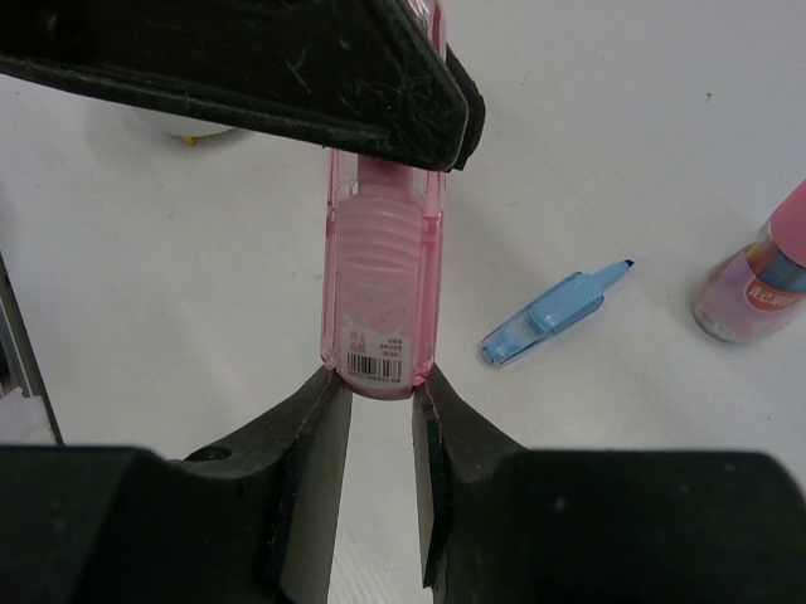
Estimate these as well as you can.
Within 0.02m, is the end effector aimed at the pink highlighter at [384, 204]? No
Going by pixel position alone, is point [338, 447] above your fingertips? No
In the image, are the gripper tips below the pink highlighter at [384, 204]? Yes
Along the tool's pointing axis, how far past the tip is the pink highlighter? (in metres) 0.009m
